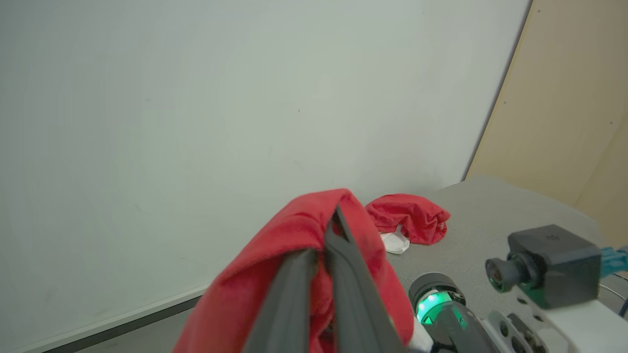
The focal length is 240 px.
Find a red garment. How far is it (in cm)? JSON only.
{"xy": [406, 210], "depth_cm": 58.1}
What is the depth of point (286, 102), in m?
0.651
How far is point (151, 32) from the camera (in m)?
0.426
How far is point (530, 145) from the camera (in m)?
1.297
